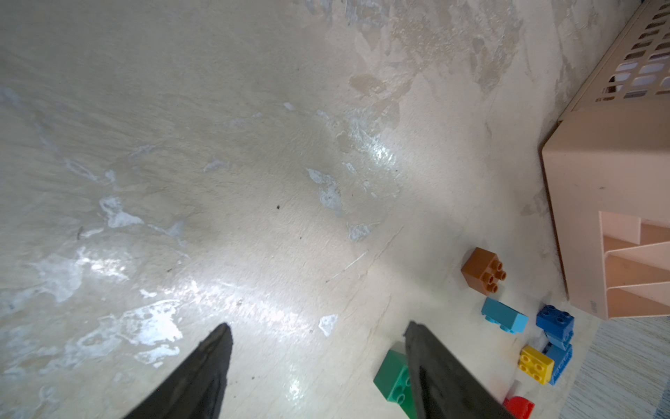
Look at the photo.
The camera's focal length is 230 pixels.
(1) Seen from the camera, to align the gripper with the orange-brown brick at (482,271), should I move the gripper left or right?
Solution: right
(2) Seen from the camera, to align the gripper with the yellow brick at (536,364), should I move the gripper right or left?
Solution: right
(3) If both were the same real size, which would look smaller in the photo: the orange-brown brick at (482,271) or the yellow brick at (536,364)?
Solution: the yellow brick
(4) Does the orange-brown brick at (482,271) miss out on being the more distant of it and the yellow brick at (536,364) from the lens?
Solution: yes
